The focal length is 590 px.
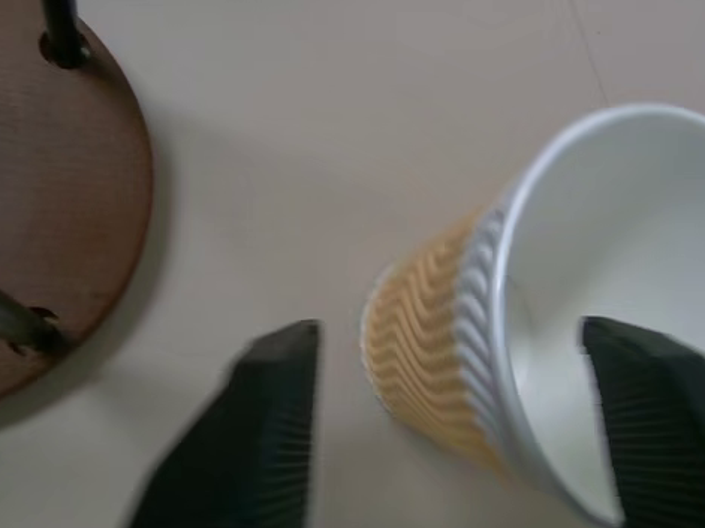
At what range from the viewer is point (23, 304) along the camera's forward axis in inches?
5.53

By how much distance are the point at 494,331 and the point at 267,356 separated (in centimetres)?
3.6

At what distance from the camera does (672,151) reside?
115mm

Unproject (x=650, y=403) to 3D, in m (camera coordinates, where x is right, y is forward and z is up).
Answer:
(0.039, 0.075, -0.018)

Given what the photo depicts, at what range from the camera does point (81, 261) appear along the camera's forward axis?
0.481ft

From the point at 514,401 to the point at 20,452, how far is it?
0.113 meters

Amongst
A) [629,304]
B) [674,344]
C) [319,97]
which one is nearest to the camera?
[674,344]

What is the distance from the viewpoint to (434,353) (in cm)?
11.7

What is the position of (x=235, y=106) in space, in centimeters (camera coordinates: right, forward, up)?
(-3.3, 17.3, 4.5)

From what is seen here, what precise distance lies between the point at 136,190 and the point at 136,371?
0.046m

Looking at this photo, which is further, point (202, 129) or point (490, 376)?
point (202, 129)

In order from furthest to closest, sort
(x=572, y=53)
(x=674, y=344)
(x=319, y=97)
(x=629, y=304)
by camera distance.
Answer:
(x=572, y=53) > (x=319, y=97) > (x=629, y=304) > (x=674, y=344)

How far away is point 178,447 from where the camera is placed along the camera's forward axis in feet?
0.239

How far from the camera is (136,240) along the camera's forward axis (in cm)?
15.3

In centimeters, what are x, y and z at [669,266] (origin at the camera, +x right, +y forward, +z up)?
(7.4, 13.4, -0.1)

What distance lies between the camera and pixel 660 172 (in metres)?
0.120

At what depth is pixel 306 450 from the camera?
91 mm

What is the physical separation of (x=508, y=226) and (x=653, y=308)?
0.066 metres

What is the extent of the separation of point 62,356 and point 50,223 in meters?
0.032

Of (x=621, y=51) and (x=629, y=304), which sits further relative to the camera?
(x=621, y=51)

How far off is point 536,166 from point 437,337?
0.124 feet

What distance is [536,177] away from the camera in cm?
10.1

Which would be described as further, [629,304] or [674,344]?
[629,304]
